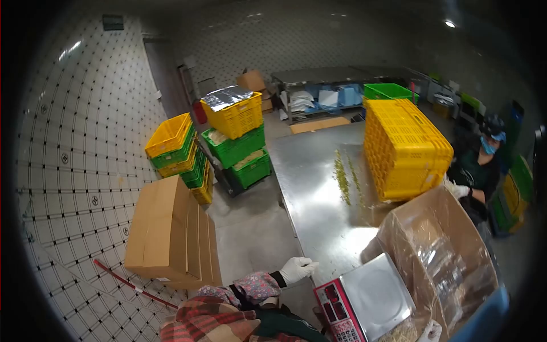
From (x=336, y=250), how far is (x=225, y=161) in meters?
1.322

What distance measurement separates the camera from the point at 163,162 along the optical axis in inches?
55.83

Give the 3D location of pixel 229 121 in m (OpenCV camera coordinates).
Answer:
(-0.408, -0.382, 1.345)

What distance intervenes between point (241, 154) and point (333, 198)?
1123mm

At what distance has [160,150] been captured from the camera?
134.4 cm

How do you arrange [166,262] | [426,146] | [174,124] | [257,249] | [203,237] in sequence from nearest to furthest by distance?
1. [426,146]
2. [166,262]
3. [203,237]
4. [257,249]
5. [174,124]

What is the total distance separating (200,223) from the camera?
135.6cm

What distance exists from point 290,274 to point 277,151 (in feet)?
2.949

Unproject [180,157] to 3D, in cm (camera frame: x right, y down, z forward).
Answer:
(-94.4, -11.1, 146.9)

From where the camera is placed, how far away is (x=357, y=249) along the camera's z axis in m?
0.657

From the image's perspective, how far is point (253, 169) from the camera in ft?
5.841

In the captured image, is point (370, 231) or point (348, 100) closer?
point (370, 231)

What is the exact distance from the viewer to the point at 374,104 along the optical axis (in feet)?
2.926

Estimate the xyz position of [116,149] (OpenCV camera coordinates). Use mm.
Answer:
(-1184, -143, 845)

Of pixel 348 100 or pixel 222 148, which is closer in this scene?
pixel 222 148

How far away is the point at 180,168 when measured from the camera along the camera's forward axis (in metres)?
1.497

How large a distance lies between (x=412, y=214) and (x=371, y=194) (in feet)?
0.913

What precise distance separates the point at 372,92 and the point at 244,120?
4.272 ft

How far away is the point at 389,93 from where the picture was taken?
1.558 meters

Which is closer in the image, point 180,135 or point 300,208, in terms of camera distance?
point 300,208

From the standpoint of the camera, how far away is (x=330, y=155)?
114.3cm

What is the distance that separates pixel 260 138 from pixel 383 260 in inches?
62.00

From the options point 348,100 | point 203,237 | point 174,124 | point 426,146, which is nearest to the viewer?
point 426,146
